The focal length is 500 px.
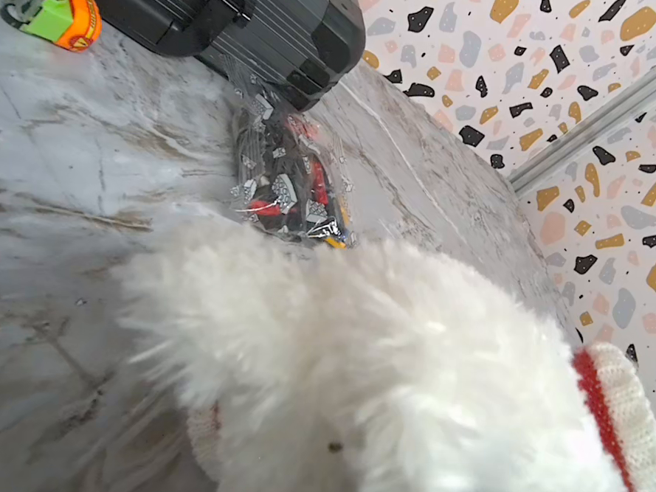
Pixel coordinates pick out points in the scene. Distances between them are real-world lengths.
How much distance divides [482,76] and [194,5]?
0.541 metres

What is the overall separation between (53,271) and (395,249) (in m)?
0.182

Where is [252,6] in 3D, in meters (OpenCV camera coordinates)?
(-0.049, -0.154, 0.346)

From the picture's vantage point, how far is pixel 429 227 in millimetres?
529

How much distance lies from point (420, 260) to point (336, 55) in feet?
1.000

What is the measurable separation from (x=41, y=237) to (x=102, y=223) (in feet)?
0.092

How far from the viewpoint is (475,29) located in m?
0.683

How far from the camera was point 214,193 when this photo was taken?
0.331 m

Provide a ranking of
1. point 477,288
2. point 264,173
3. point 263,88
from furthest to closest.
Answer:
point 263,88 > point 264,173 > point 477,288

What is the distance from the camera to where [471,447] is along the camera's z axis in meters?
0.084

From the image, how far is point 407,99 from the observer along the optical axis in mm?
695

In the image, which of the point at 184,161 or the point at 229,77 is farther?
the point at 229,77

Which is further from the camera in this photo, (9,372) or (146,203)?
(146,203)

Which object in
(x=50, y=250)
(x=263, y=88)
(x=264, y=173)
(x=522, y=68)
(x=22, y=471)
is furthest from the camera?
(x=522, y=68)

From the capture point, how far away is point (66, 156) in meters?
0.274

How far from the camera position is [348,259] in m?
0.117

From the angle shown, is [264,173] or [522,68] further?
[522,68]

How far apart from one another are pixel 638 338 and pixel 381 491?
0.821m

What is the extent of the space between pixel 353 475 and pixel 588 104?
3.027 ft

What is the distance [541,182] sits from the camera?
2.993 ft

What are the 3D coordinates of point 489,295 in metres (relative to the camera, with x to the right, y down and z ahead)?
(0.036, 0.010, 0.106)

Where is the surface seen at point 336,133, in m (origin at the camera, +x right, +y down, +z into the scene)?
(0.011, -0.103, 0.487)

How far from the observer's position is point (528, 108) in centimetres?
81.6
